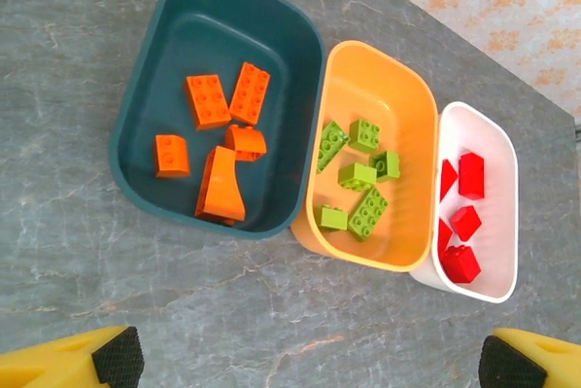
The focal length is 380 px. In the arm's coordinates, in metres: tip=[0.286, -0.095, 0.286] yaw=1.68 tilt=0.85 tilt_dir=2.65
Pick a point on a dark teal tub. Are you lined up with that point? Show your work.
Dark teal tub: at (170, 38)
Where the gripper would land if lowered straight down: (138, 307)
Error right in the image ≈ 0.008 m
Error up in the image ≈ 0.260 m
Image right, in the arm's axes = (cos(yaw), sin(yaw)) = (cos(1.68), sin(1.68)) = (-0.109, 0.994)
Image up, in the arm's axes = (-sin(yaw), cos(yaw)) = (-0.994, -0.109)
Move = error right × image right + error up × image up = 0.008 × (-0.109, 0.994) + 0.260 × (-0.994, -0.109) = (-0.259, -0.020) m
Target = tip + move = (0.286, -0.095) + (-0.259, -0.020) = (0.027, -0.115) m
Distance to move = √((-0.259)² + (-0.020)²) = 0.260 m
Lined up (within 0.02 m)? 0.260 ≥ 0.02, so no
